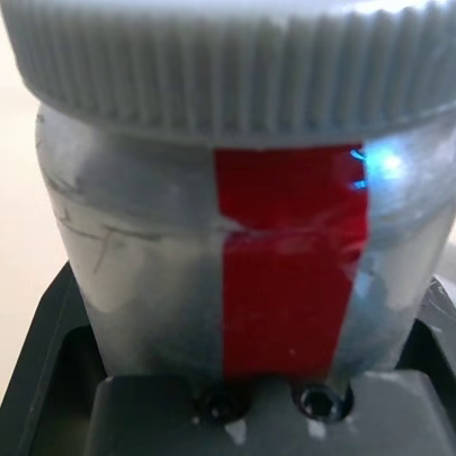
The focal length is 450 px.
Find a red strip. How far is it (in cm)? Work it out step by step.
Pixel: (298, 200)
Opposite edges: (223, 265), (357, 261)
Span in pixels = sqrt((357 - 223)**2 + (265 - 261)**2) = 134 px
True span ~ 1.7 cm
Depth = focal length * true span / span in pixels = 450 * 1.7 / 134 = 5.7 cm
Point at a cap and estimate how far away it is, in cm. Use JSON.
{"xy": [135, 65], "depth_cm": 4.8}
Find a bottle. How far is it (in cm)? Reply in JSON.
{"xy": [258, 94], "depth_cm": 4.8}
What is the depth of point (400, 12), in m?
0.043
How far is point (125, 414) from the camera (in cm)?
6.1
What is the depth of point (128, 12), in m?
0.045
